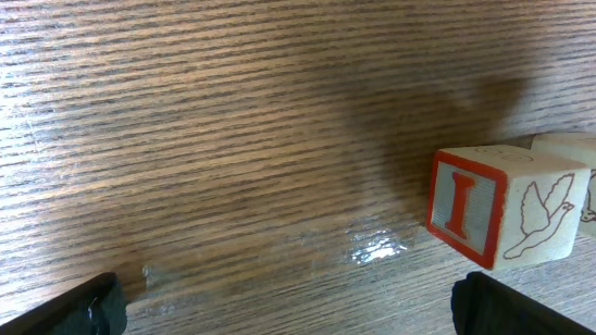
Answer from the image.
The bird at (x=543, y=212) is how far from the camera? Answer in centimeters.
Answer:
About 9.6 centimetres.
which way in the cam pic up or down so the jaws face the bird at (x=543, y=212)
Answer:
Head up to aim at the bird at (x=543, y=212).
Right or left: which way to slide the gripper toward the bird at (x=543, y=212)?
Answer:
That's right.
